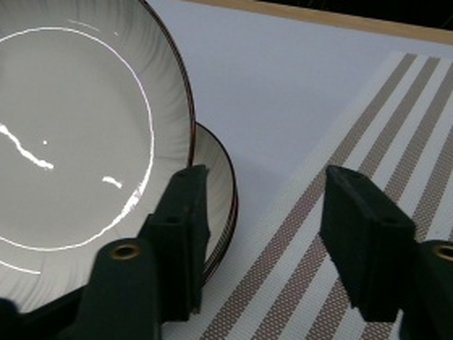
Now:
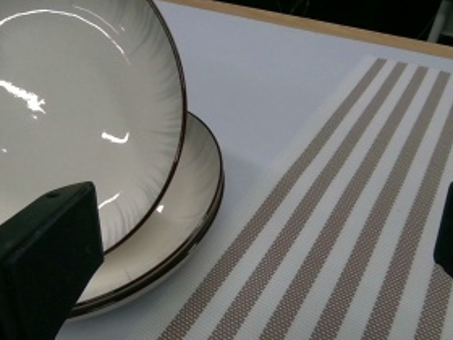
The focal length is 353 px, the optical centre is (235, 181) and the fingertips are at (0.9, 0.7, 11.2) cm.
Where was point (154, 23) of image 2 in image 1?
[161, 38]
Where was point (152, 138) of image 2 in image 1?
[160, 164]
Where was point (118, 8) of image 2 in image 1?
[126, 24]
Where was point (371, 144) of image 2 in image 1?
[405, 148]
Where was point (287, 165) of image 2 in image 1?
[313, 173]
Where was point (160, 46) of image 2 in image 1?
[169, 63]
